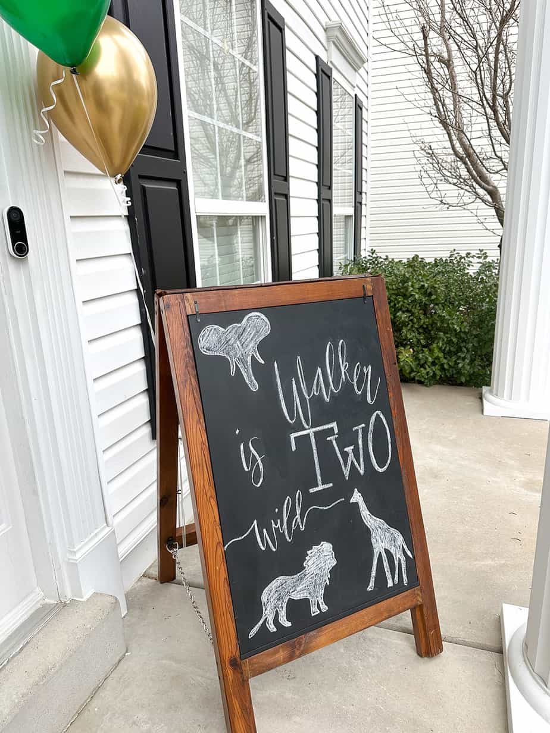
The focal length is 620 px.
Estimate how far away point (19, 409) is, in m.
1.346
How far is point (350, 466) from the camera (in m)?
1.400
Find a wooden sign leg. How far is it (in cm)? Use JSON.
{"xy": [166, 453], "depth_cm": 150.6}
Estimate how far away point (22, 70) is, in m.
1.278
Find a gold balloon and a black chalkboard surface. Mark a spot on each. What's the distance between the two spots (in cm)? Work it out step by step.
Gold balloon: pixel (104, 98), depth ≈ 125.6 cm
Black chalkboard surface: pixel (302, 464), depth ≈ 134.5 cm
Gap across the image ≈ 86.6 cm
Depth gap = 134.5 − 125.6 = 8.9 cm
Distance = √(gap across the image² + depth gap²) = √(86.6² + 8.9²) = 87.1 cm
